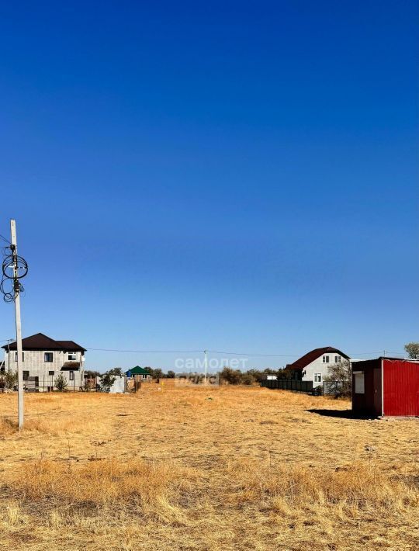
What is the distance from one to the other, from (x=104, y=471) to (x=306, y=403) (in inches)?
1408

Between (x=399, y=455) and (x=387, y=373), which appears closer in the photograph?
(x=399, y=455)

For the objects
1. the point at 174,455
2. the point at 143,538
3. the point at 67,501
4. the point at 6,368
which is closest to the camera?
the point at 143,538

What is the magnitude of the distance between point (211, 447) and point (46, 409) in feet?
69.7

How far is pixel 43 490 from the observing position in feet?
36.6

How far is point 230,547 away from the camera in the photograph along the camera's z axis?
7.61m

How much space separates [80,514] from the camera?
9.35 m

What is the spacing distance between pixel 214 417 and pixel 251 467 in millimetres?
17266

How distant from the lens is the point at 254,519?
9008mm

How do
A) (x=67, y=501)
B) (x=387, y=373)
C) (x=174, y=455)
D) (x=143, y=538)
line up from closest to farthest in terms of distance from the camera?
(x=143, y=538) → (x=67, y=501) → (x=174, y=455) → (x=387, y=373)

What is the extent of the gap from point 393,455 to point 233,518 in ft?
29.6

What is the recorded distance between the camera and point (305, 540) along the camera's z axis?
786 centimetres

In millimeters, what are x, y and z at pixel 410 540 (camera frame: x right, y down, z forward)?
(2999, 3947, 7738)

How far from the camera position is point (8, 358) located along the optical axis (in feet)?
237

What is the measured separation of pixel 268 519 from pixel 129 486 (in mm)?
3503

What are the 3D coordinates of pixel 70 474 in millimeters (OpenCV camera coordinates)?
(-3368, 4812, 12562)

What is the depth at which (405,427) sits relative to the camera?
25.4 m

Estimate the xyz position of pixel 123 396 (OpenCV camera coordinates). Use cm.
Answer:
(-1009, 1420, 6116)

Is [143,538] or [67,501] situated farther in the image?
[67,501]

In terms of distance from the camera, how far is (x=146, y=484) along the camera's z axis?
11.3m

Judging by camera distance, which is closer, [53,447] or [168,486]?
[168,486]

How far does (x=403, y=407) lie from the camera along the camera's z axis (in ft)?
97.7

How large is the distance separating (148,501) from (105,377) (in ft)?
203
